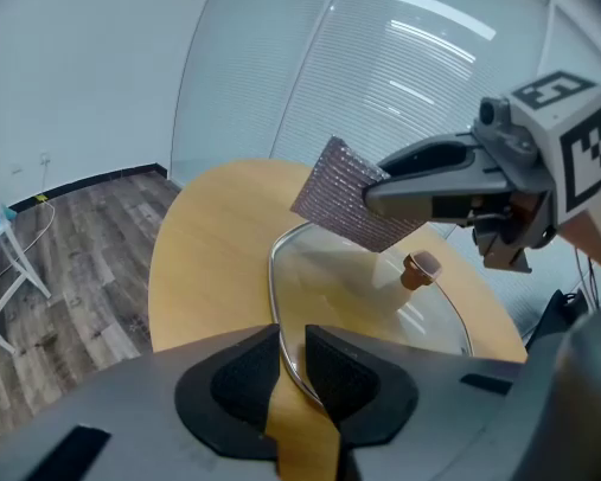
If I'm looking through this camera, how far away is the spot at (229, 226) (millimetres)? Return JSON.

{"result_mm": 203}

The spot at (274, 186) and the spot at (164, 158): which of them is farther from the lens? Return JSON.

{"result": "spot at (164, 158)"}

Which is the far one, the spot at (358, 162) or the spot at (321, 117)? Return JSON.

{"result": "spot at (321, 117)"}

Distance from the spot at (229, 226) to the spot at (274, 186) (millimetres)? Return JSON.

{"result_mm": 192}

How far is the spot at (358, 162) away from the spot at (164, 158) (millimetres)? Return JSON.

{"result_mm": 2001}

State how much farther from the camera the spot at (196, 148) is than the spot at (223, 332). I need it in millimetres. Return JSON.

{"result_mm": 1079}

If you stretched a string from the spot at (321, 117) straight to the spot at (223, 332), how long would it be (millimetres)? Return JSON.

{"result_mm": 974}

